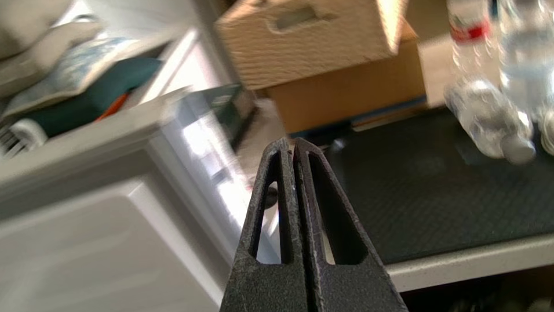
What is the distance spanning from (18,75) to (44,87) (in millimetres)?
82

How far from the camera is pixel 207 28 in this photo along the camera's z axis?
218.9 cm

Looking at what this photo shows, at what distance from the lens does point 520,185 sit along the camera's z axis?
1.655ft

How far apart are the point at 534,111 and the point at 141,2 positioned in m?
1.884

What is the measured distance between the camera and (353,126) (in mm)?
744

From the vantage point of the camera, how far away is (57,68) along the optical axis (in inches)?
49.73

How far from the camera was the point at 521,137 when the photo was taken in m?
0.516

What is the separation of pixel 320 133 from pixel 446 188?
0.895ft

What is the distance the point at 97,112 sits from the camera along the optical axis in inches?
49.91

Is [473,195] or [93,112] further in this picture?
[93,112]

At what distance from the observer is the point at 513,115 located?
522mm

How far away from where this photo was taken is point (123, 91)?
1.368 metres

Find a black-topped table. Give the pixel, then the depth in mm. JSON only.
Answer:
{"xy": [467, 185], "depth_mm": 538}

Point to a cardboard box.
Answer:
[328,28]

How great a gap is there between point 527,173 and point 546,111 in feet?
0.345

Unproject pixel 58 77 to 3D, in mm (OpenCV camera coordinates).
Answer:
(-745, -268, 1249)

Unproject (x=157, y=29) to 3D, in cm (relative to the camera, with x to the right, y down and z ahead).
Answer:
(-64.8, -68.1, 201.6)
